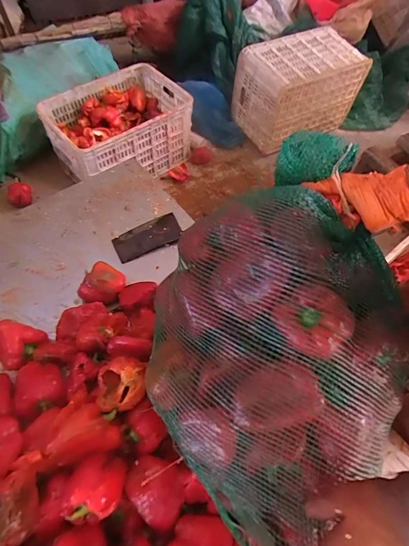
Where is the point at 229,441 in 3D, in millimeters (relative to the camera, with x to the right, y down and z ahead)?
(31, 210, 408)

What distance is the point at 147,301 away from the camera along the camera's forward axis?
2.297 ft

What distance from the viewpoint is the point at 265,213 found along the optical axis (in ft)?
1.35

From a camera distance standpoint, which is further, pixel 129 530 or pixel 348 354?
pixel 129 530

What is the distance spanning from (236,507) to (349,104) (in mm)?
1745

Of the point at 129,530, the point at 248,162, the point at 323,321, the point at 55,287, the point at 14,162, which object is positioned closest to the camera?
the point at 323,321

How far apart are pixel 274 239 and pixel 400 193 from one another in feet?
0.56

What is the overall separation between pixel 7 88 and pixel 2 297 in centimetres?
98.6

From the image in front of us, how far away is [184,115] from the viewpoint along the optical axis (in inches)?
53.29

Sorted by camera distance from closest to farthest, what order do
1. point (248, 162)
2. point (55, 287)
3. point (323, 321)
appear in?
point (323, 321) → point (55, 287) → point (248, 162)

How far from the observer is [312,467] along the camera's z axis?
397mm

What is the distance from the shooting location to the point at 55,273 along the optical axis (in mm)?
775

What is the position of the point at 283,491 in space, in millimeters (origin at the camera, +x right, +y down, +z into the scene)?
(96, 264, 397)

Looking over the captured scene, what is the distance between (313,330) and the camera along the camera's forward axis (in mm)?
391

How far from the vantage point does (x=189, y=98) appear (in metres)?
1.30

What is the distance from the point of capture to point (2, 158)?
4.256 feet

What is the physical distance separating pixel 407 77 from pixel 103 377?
195.2cm

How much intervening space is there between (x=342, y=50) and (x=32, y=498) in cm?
180.9

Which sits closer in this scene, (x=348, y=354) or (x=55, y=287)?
(x=348, y=354)

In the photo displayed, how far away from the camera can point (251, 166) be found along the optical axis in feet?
5.01

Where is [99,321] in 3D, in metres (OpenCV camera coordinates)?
(-0.208, 0.096, 0.649)

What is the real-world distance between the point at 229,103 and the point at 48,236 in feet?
4.17

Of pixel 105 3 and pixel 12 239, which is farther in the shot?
pixel 105 3
